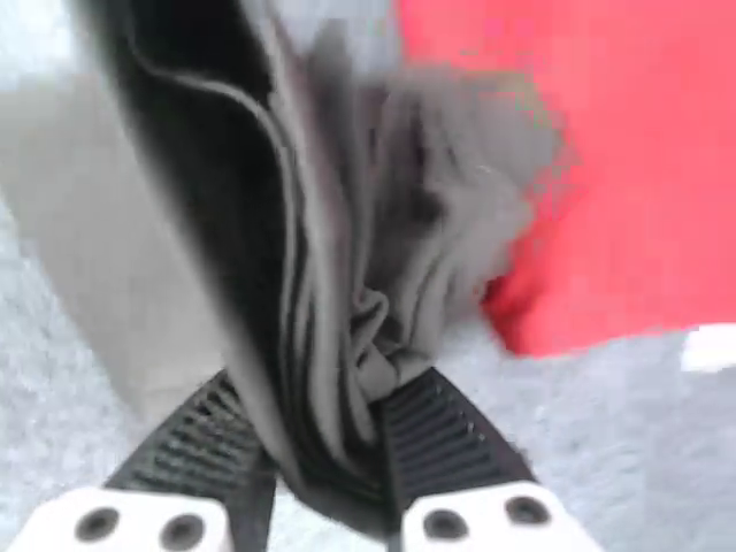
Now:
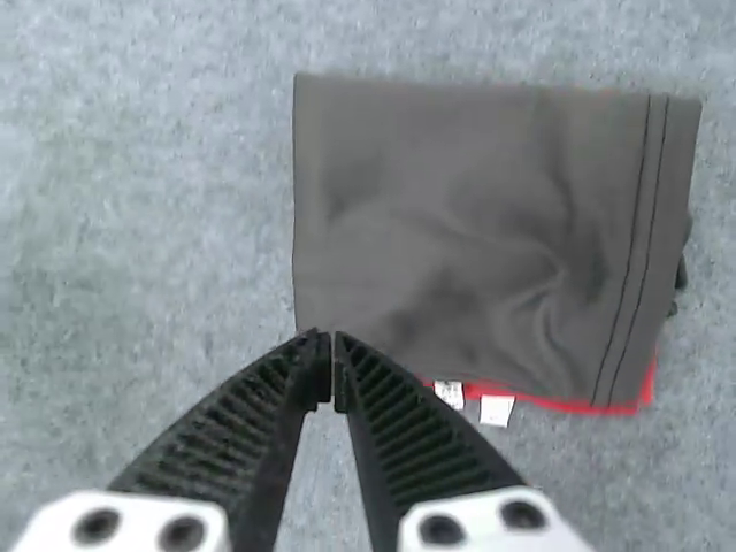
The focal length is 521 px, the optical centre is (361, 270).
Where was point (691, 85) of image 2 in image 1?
out of view
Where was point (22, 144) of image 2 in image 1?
out of view
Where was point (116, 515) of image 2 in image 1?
on the gripper
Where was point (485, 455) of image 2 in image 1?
on the gripper
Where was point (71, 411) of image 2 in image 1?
[118, 386]
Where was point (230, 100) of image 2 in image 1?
out of view
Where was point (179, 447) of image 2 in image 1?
on the gripper
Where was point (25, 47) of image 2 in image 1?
out of view
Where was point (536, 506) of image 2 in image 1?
on the gripper
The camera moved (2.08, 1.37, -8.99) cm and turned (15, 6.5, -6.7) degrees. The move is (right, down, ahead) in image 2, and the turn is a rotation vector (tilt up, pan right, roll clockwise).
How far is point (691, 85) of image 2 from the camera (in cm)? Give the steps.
Match in image 1: out of view, so can't triangulate
Estimated depth: about 27.4 cm
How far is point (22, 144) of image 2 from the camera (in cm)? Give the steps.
Match in image 1: out of view, so can't triangulate
Estimated depth: about 26.9 cm
